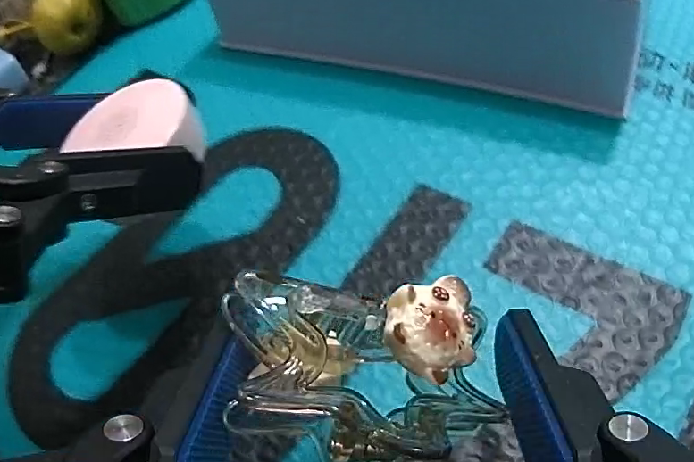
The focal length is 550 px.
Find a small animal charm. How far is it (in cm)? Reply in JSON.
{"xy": [430, 331], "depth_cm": 9.9}
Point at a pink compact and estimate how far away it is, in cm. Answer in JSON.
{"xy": [152, 114], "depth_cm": 15.8}
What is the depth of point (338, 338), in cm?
10.7
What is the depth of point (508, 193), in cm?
20.1
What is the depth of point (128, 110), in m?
0.164
